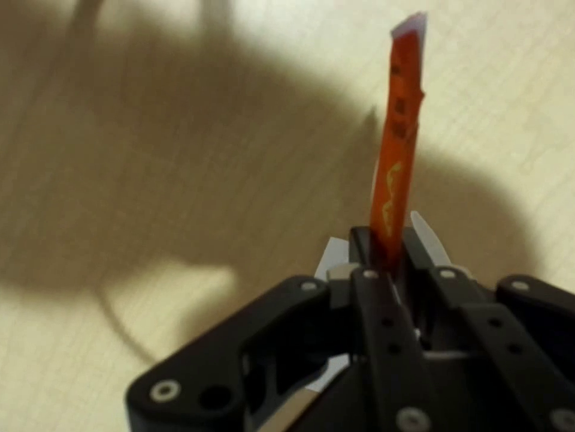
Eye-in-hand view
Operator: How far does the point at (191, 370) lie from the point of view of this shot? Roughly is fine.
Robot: Approx. 4 in
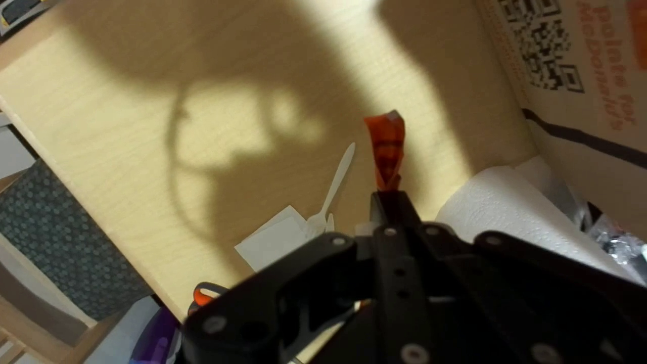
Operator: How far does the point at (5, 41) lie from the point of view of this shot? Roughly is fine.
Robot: Approx. 16 in
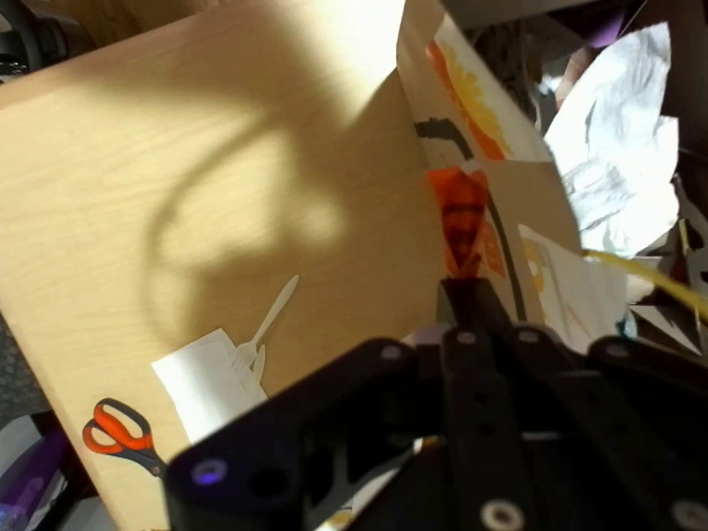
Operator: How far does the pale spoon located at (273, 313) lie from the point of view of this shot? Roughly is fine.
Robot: Approx. 24 in
